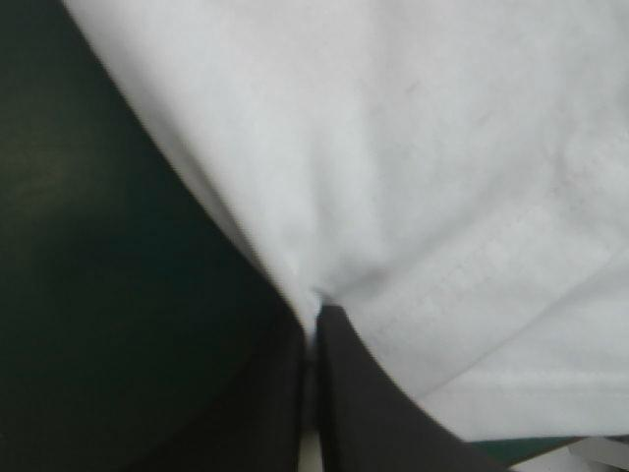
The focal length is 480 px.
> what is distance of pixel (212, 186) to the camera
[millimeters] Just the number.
98
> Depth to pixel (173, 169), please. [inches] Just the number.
3.9
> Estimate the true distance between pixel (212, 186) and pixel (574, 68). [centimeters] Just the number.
8.0
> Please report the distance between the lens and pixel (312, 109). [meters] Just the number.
0.101
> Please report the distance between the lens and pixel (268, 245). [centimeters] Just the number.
10.3
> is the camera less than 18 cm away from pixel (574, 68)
yes
